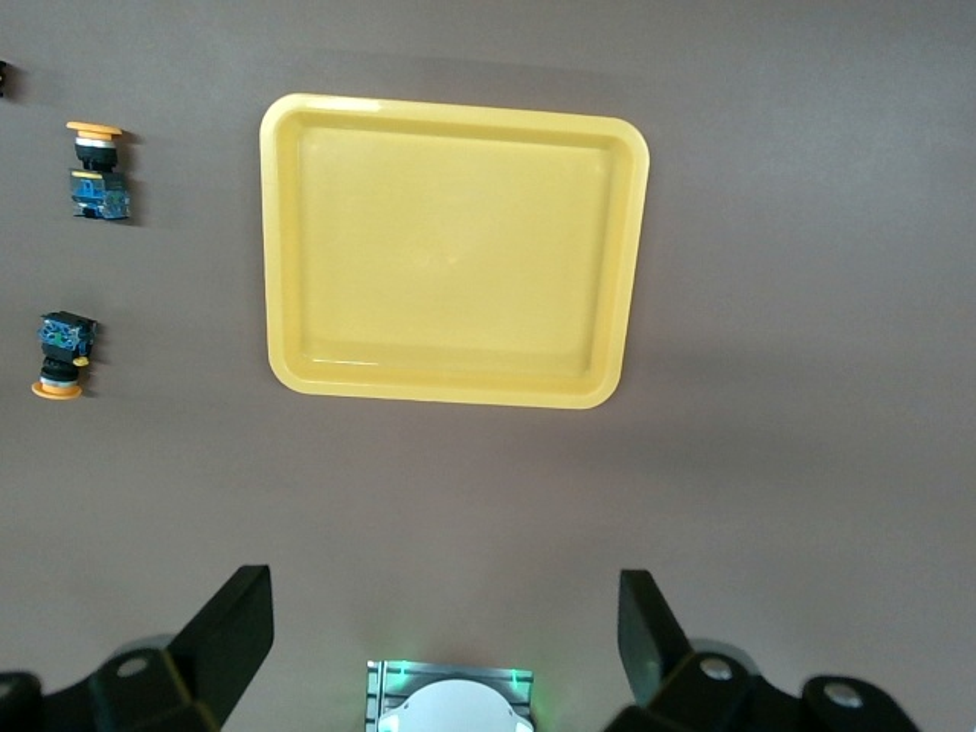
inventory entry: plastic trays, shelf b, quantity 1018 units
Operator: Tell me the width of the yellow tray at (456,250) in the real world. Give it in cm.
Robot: 33
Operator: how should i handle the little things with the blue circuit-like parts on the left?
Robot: pick them up gently and avoid squeezing or scraping the exposed blue parts.
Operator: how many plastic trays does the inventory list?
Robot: 1018 units
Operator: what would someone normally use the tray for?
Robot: it's normally used for holding or carrying small items or food.
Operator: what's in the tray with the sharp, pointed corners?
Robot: the tray's corners are actually rounded, and it's empty.
